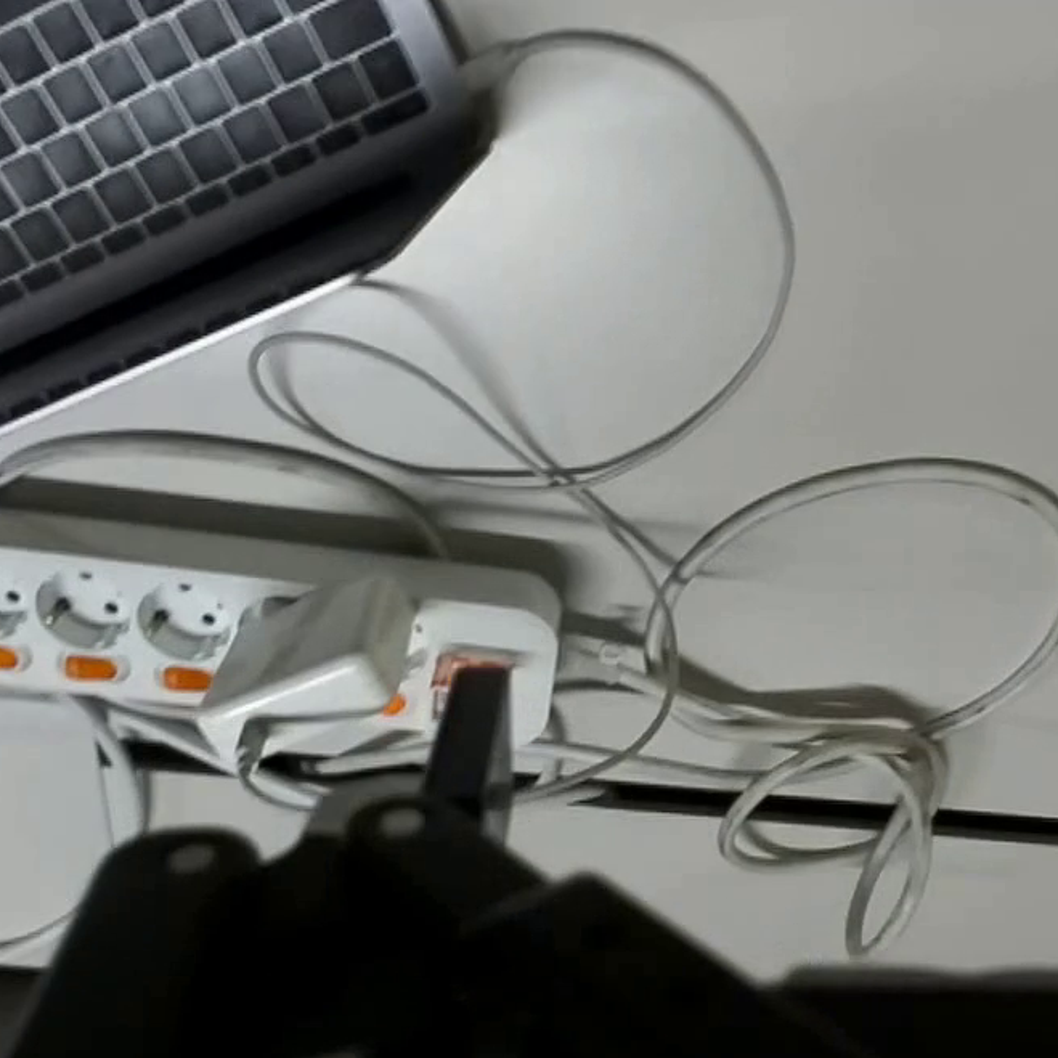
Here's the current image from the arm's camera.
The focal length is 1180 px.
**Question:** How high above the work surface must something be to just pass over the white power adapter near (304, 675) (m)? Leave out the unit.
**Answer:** 0.13

